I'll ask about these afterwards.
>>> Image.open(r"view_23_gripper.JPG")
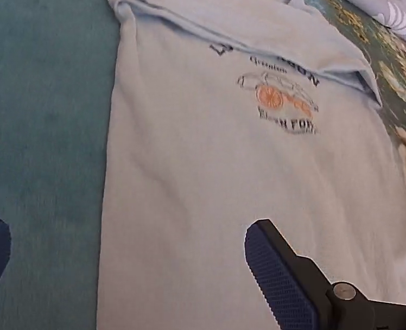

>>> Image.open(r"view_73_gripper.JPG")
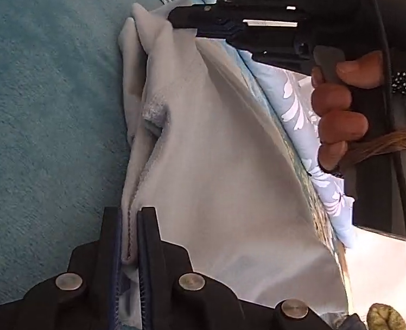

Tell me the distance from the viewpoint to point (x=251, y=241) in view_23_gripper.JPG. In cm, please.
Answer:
11.7 cm
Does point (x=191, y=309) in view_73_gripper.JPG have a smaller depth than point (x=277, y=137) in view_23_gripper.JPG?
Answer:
Yes
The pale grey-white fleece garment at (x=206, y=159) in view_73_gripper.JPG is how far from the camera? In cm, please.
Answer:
18.9 cm
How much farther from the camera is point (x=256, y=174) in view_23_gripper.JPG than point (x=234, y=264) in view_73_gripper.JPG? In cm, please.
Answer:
5.7 cm
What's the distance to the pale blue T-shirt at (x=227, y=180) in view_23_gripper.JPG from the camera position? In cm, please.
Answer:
21.3 cm
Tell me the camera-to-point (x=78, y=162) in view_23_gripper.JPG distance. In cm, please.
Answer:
17.4 cm
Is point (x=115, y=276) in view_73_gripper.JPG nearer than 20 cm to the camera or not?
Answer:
Yes
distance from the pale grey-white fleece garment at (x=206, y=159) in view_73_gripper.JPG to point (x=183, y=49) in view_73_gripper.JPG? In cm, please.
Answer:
8.0 cm
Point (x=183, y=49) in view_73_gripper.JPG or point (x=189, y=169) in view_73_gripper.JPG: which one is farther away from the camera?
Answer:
Point (x=183, y=49) in view_73_gripper.JPG
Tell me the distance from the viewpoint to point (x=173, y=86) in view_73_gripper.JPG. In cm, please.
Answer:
18.6 cm
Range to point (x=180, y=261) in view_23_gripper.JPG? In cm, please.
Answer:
17.3 cm
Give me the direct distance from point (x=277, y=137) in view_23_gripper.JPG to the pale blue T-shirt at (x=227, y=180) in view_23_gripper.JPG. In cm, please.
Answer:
6.7 cm
